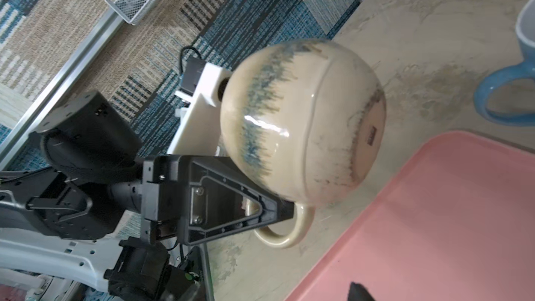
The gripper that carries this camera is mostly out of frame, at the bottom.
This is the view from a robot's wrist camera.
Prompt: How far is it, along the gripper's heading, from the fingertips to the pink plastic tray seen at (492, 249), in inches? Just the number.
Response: 3.5

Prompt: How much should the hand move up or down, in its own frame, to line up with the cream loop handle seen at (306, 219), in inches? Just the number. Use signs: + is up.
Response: -1.1

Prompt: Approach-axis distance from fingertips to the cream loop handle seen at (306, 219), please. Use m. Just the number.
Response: 0.075

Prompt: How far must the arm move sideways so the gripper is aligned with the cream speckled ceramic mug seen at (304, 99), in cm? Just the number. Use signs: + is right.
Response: 1.6

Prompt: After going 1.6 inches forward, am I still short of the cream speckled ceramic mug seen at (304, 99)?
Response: Yep

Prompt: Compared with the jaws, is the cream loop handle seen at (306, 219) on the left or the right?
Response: right

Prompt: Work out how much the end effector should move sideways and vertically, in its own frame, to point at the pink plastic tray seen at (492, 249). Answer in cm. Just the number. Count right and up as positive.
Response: (17.9, -7.1)

